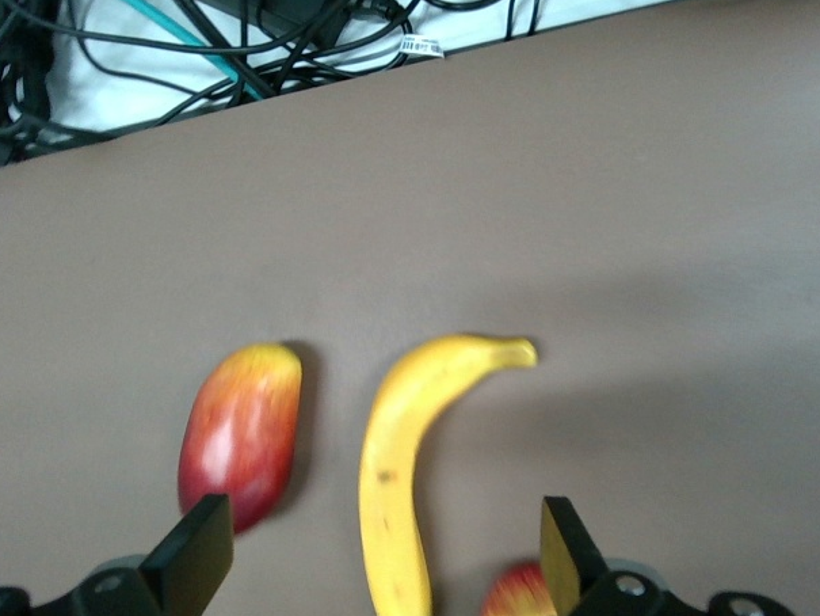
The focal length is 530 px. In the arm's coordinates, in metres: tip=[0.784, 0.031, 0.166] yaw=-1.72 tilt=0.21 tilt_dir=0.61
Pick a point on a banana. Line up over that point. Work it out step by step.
Banana: pixel (395, 482)
Where the gripper would land: (443, 441)
Gap right in the picture ≈ -0.023 m
Gap up in the picture ≈ -0.017 m
Picture right, in the arm's axes = (cos(yaw), sin(yaw)) = (cos(-1.72), sin(-1.72)) = (-0.149, -0.989)
Picture up, in the arm's axes = (-sin(yaw), cos(yaw)) = (0.989, -0.149)
Move = gap right * picture right + gap up * picture up = -0.023 * (-0.149, -0.989) + (-0.017) * (0.989, -0.149) = (-0.013, 0.025) m
Goal = tip + move = (0.784, 0.031) + (-0.013, 0.025) = (0.771, 0.056) m
Length of the move = sqrt((-0.013)^2 + 0.025^2) = 0.028 m
Lined up before the move (within 0.02 m)? 0.028 >= 0.02, so no
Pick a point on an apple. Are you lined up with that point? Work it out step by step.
Apple: pixel (513, 605)
Where the gripper would land: (443, 441)
Gap right in the picture ≈ 0.040 m
Gap up in the picture ≈ -0.079 m
Picture right, in the arm's axes = (cos(yaw), sin(yaw)) = (cos(-1.72), sin(-1.72)) = (-0.149, -0.989)
Picture up, in the arm's axes = (-sin(yaw), cos(yaw)) = (0.989, -0.149)
Move = gap right * picture right + gap up * picture up = 0.040 * (-0.149, -0.989) + (-0.079) * (0.989, -0.149) = (-0.084, -0.028) m
Goal = tip + move = (0.784, 0.031) + (-0.084, -0.028) = (0.700, 0.003) m
Length of the move = sqrt((-0.084)^2 + (-0.028)^2) = 0.089 m
Lined up (within 0.02 m)? 0.089 >= 0.02, so no
